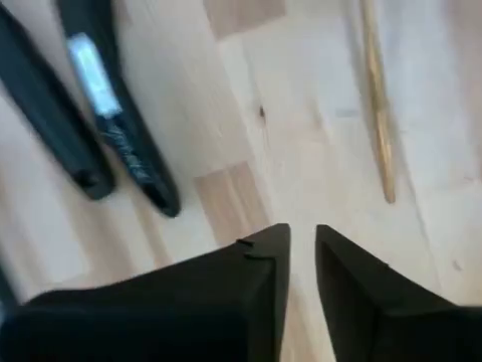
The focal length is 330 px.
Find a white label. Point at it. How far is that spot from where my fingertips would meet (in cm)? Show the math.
Where the fingertips would meet: pixel (303, 238), depth ≈ 10.9 cm
White label: pixel (86, 59), depth ≈ 16.3 cm
Ahead = object depth − fingertip depth = 16.3 − 10.9 = 5.4 cm
Right of the fingertips ≈ -10.4 cm
Down from the fingertips ≈ -8.0 cm
Total distance = √(ahead² + right² + down²) = √(5.4² + (-10.4)² + (-8.0)²) = 14.2 cm
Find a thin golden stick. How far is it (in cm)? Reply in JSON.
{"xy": [373, 49], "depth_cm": 19.1}
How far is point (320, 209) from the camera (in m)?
0.207
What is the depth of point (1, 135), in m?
0.200
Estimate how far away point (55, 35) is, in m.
0.190
